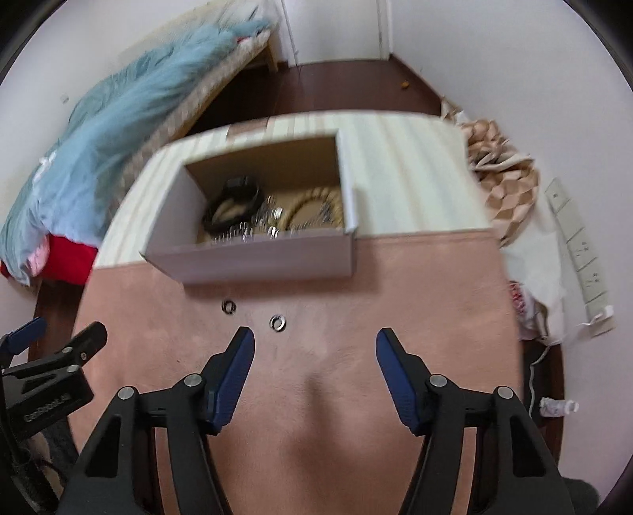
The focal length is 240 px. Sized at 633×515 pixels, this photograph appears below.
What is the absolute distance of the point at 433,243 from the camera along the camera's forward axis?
21.6 centimetres

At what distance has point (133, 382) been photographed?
191 mm

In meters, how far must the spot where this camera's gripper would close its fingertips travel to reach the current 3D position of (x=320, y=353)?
0.066

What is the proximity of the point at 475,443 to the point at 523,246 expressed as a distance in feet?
1.894

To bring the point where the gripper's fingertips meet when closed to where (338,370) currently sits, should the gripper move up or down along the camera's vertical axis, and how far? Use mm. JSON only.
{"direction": "down", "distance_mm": 42}

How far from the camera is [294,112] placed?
118.3cm

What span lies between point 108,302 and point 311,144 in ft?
1.063

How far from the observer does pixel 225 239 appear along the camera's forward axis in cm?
24.9

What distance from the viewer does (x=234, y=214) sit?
26.4 centimetres

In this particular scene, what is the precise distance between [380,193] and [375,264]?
87 mm

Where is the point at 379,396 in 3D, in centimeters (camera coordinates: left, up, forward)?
(-5.0, -9.8, 16.6)

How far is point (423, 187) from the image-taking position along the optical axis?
0.248 metres

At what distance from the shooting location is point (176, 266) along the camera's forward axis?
0.633ft

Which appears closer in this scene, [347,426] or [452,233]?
[347,426]

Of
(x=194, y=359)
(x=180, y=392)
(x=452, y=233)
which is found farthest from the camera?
(x=452, y=233)

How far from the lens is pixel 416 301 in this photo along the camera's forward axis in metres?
0.195

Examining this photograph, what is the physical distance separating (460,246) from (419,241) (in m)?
0.045

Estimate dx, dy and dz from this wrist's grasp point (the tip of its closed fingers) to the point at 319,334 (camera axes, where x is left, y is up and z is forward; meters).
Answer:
(-0.002, -0.017, 0.066)

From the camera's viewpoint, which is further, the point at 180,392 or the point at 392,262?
the point at 392,262

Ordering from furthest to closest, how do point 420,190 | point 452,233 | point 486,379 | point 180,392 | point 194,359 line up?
point 420,190 > point 452,233 > point 194,359 > point 486,379 > point 180,392

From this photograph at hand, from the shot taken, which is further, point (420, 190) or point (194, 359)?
point (420, 190)

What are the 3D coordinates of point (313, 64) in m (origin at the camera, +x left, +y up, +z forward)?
(0.009, 1.858, 1.635)

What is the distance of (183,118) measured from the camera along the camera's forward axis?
54.6cm

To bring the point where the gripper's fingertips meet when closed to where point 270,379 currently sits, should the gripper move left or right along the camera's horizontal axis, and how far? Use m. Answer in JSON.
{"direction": "left", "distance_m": 0.037}

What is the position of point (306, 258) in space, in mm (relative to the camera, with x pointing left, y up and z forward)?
(6, 8, 182)

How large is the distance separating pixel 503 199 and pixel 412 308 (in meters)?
0.574

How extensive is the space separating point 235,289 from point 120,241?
24.4 centimetres
